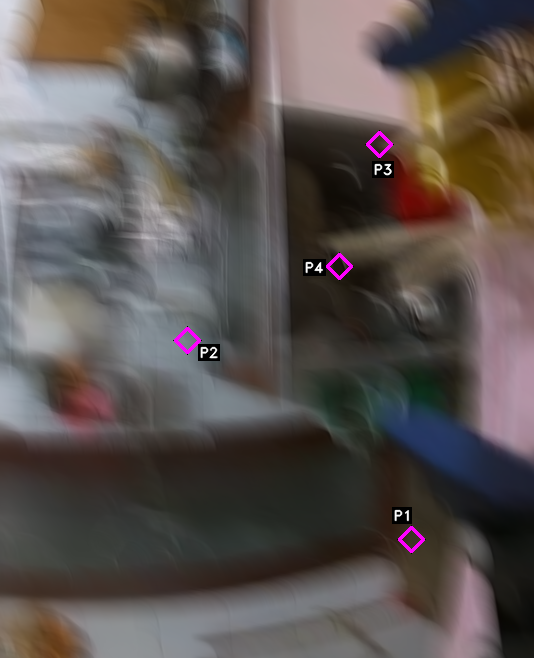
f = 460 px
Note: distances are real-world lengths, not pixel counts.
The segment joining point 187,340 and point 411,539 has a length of 1.1 meters.
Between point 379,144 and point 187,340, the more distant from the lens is point 187,340.
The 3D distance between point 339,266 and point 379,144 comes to 0.4 meters.
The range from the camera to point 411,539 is 1.6 meters.
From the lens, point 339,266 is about 1.4 meters away.
